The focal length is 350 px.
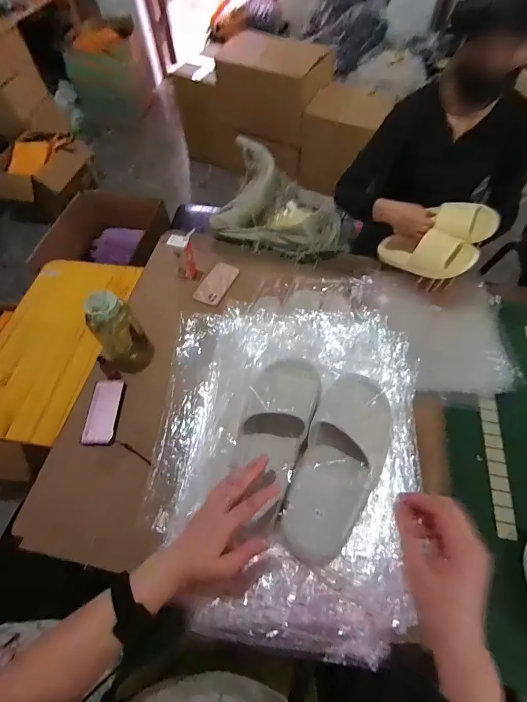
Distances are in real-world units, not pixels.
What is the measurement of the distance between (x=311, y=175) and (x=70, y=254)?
1.64 metres

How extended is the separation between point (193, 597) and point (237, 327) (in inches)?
16.30

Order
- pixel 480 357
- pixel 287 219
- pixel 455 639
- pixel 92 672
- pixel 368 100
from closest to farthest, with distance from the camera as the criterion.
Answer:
1. pixel 455 639
2. pixel 92 672
3. pixel 480 357
4. pixel 287 219
5. pixel 368 100

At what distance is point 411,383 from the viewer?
0.59 m

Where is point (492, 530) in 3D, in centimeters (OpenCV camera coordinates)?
(48.2, 37.8, 73.5)

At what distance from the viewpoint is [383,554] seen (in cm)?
45.4

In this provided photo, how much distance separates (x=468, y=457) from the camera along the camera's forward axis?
0.81m

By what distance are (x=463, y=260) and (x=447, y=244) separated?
62 millimetres

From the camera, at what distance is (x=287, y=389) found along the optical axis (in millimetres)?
565

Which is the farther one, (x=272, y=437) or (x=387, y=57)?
(x=387, y=57)

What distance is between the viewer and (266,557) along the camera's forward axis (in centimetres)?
46.9

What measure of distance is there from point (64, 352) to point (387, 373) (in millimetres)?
860

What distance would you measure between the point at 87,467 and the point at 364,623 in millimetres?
658

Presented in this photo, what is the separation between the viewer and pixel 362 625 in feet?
1.42

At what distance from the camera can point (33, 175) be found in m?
2.16

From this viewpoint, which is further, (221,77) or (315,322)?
(221,77)

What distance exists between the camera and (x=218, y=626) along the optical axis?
0.45 m

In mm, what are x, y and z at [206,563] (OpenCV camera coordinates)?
(-68, 254, 416)

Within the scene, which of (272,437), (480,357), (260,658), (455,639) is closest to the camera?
(455,639)

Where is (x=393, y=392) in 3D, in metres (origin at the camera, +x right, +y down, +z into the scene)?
(0.216, 0.070, 0.580)

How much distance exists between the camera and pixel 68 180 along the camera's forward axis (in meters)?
2.38

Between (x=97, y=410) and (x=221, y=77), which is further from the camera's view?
(x=221, y=77)

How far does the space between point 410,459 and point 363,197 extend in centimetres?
92.5
